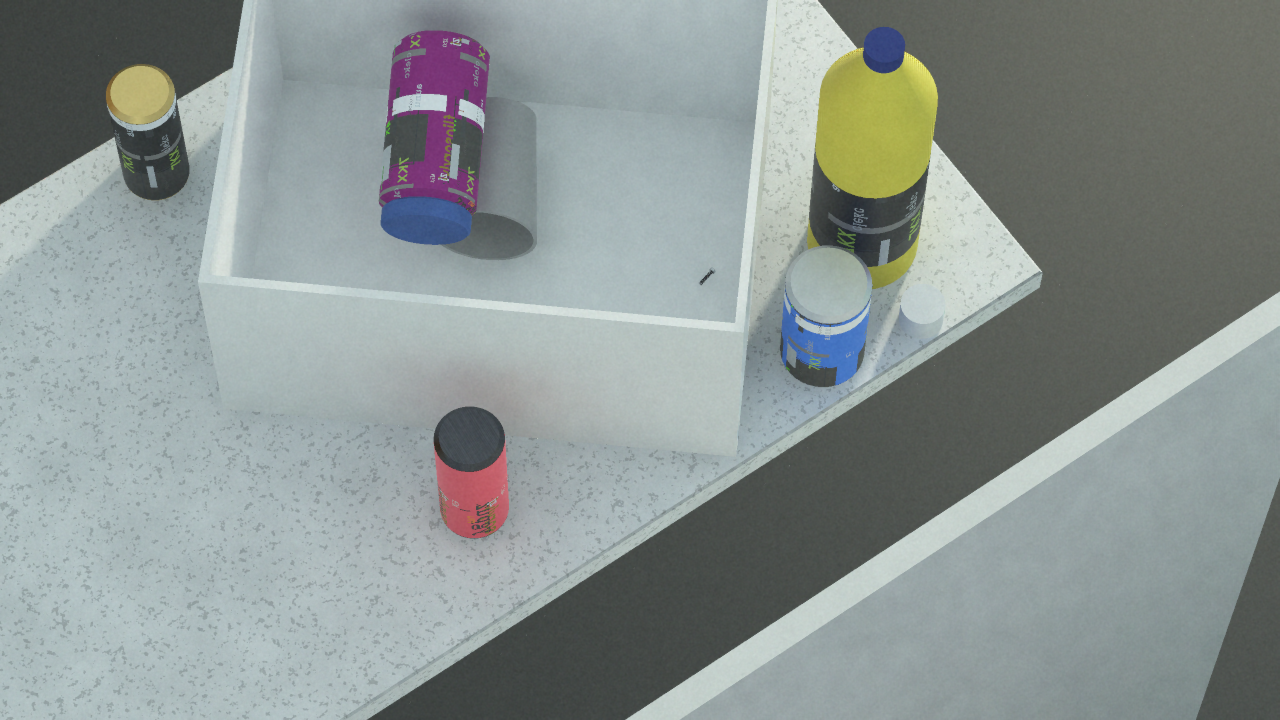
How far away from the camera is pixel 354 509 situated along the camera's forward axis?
3.249 m

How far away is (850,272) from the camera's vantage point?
320.2 cm

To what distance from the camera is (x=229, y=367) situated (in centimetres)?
321.5

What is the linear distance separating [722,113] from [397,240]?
0.280 m

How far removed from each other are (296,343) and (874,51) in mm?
486

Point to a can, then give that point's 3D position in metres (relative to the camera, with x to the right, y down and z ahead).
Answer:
(148, 131), at (-0.379, -0.176, 3.258)

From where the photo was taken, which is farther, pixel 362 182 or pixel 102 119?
pixel 102 119

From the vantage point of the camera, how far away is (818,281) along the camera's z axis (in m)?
3.199

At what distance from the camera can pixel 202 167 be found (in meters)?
3.377

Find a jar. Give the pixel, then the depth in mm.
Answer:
[433,137], 3215 mm

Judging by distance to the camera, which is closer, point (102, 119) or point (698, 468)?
point (698, 468)

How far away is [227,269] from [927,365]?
3.593 feet

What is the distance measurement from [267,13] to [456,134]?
18.6cm

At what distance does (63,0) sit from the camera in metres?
4.278

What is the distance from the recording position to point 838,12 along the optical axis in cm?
427.6

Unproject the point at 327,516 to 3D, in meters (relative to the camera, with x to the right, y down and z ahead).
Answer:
(-0.240, 0.120, 3.246)

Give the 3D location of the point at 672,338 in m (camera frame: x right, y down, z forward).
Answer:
(0.024, -0.016, 3.092)

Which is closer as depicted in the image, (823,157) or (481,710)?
(823,157)

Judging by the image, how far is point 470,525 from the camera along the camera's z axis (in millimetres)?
3212
